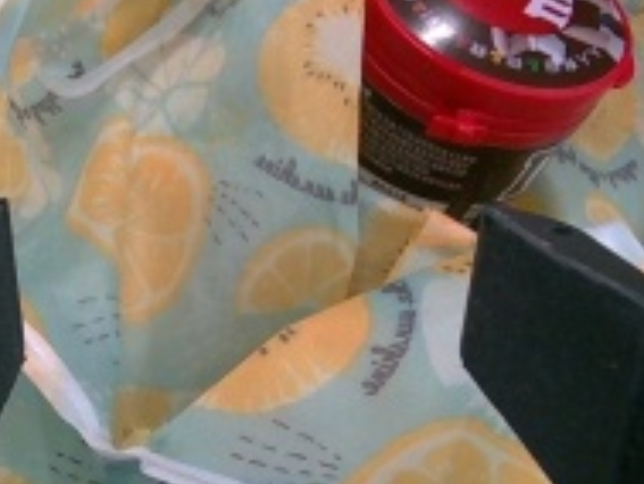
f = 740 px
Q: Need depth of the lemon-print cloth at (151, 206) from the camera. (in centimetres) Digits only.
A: 16.7
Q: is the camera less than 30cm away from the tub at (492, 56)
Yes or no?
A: yes
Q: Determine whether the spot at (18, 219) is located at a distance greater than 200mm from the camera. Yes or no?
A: no
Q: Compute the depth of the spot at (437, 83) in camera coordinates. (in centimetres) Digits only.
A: 16.7
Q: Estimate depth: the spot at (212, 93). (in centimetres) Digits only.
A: 17.8
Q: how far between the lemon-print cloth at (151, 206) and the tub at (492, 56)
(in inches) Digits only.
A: 3.2
